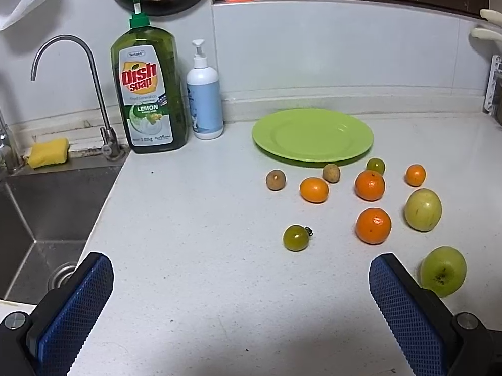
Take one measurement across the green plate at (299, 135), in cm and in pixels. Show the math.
Actual size ≈ 21.8 cm
Edges: (252, 136), (373, 136)
Size in the image = 373 − 252 = 121 px
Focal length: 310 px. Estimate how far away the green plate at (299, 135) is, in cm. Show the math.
Distance from the camera = focal length × actual size ÷ size in the image = 310 × 21.8 ÷ 121 = 55.9 cm
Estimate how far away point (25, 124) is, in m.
0.633
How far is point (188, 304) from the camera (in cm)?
27.8
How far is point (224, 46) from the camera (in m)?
0.587
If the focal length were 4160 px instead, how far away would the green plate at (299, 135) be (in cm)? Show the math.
Distance from the camera = focal length × actual size ÷ size in the image = 4160 × 21.8 ÷ 121 = 749.5 cm
